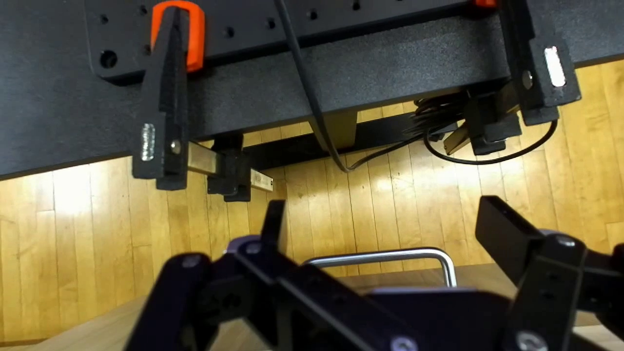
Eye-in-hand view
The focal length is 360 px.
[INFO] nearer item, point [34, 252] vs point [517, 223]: point [517, 223]
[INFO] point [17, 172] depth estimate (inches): 9.0
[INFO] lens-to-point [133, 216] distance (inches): 40.0
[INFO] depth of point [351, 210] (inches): 38.3
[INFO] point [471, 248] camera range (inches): 37.2
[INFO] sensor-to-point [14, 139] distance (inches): 9.1
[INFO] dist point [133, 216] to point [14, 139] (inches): 33.8
